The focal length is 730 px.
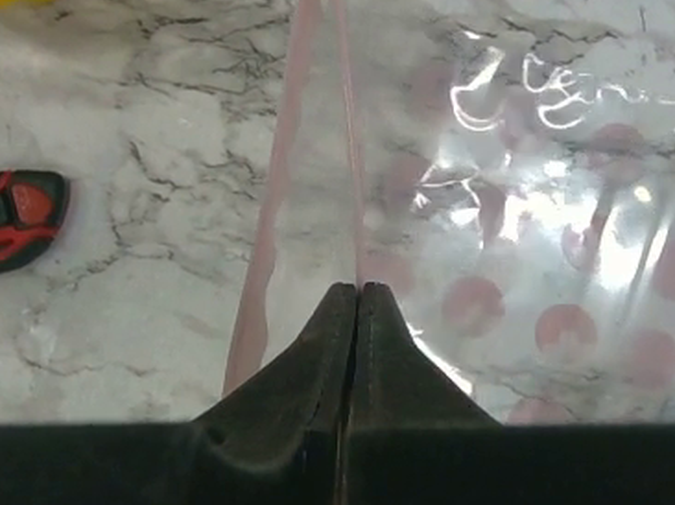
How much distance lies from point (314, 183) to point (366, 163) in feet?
0.08

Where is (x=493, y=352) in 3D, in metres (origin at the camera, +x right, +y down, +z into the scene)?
(0.066, 0.042, 0.305)

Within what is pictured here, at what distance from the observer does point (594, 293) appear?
30.3 centimetres

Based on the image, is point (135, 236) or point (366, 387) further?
point (135, 236)

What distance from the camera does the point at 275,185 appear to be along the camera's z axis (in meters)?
0.30

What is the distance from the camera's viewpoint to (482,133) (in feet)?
0.98

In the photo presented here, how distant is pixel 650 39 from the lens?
29.6 centimetres

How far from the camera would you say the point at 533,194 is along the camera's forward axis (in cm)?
30.1

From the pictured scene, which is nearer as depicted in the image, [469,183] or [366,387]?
[366,387]

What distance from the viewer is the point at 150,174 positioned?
303 mm

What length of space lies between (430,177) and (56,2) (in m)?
0.17

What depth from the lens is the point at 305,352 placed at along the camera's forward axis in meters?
0.11

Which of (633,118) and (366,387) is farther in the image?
(633,118)

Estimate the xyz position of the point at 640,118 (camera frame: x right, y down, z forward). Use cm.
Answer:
(13.0, -5.7, 29.8)

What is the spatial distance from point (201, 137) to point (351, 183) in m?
0.06

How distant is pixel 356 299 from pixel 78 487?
10.4 centimetres

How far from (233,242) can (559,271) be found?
0.451 ft

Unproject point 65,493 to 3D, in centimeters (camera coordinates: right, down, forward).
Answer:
(-1.2, 1.1, 3.4)

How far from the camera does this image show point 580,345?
30.4 cm

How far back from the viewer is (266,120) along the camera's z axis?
0.30 meters

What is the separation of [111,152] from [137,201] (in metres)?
0.02
